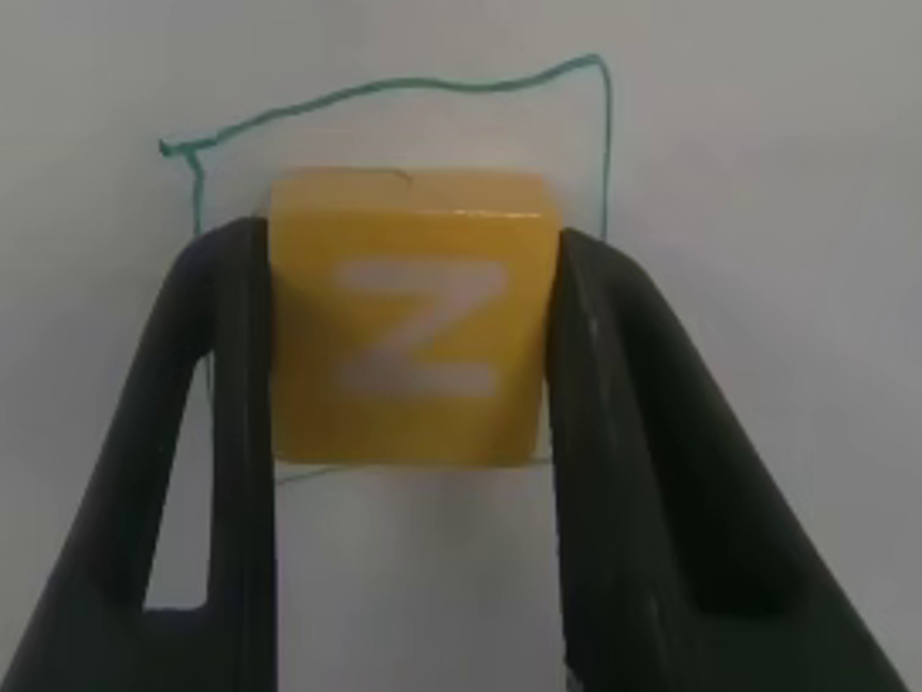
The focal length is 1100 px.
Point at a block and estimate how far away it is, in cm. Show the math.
Location: (411, 249)
Edge pixels: (415, 171), (415, 463)
Size in the image = 463 - 171 = 292 px
Real size ~ 3.2 cm
Depth = focal length * real size / size in the image = 1100 * 3.2 / 292 = 12.1 cm
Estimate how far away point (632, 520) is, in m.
0.085
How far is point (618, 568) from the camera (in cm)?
8.5
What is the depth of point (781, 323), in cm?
13.4
